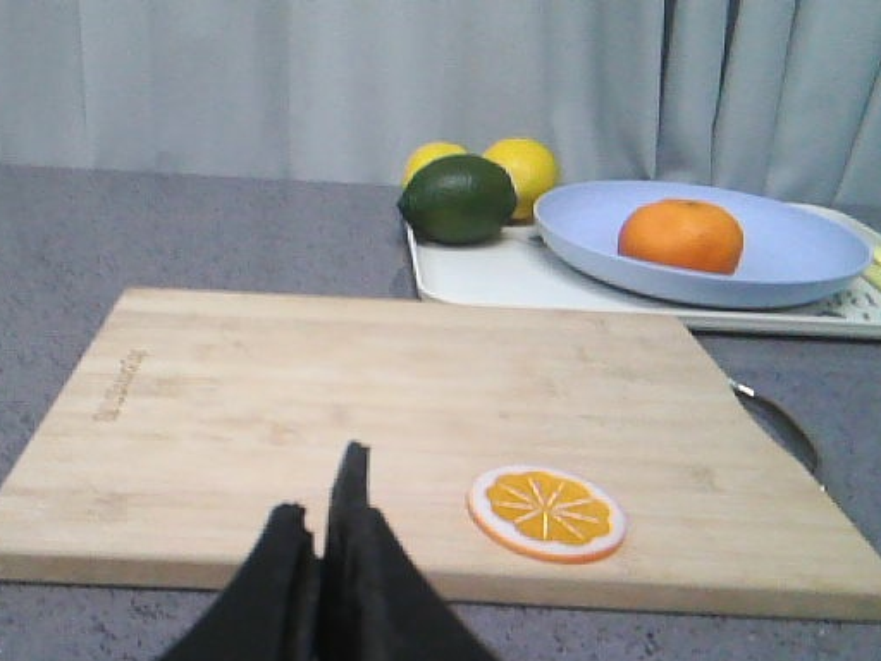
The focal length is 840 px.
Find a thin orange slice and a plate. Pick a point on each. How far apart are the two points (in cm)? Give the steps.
Thin orange slice: at (549, 515), depth ≈ 31.9 cm
Plate: at (799, 259), depth ≈ 62.0 cm
Offset across the image ≈ 29.1 cm
Depth offset = 62.0 − 31.9 = 30.1 cm
Straight-line distance = √(offset across the image² + depth offset²) = √(29.1² + 30.1²) = 41.9 cm
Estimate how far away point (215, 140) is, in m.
0.785
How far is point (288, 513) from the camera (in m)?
0.118
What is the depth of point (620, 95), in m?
0.764
